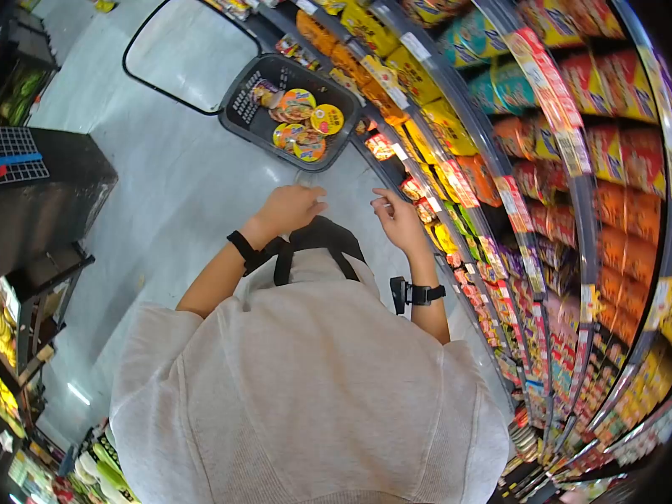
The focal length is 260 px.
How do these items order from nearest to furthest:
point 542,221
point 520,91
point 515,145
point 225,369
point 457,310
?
1. point 225,369
2. point 520,91
3. point 515,145
4. point 542,221
5. point 457,310

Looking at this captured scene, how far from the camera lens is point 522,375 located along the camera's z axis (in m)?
1.850

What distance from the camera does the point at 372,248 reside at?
1677 mm

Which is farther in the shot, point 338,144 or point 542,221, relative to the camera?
point 338,144

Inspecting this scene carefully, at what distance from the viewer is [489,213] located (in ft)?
3.067

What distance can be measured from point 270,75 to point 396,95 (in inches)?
26.19

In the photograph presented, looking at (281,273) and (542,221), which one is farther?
(542,221)

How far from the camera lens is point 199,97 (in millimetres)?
1184

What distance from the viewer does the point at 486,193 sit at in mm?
804

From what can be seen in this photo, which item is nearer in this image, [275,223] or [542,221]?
[275,223]

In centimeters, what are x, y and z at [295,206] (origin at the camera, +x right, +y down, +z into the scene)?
(-7.1, -8.1, 45.1)

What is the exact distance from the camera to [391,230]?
48.9 cm

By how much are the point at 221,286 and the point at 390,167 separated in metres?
1.244

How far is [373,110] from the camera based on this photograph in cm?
103.9

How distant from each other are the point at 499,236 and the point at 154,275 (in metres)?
1.930

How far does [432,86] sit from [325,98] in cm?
57.2

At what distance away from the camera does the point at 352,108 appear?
3.274 feet

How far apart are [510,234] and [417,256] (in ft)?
2.492

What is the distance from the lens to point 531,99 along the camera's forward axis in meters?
0.355

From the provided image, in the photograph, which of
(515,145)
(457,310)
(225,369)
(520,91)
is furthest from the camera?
(457,310)

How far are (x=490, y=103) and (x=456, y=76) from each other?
11.0 cm

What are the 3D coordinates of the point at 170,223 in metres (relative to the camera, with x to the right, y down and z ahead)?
(-0.978, -0.174, 1.298)

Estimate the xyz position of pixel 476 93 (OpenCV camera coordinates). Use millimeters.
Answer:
(367, -403, 497)
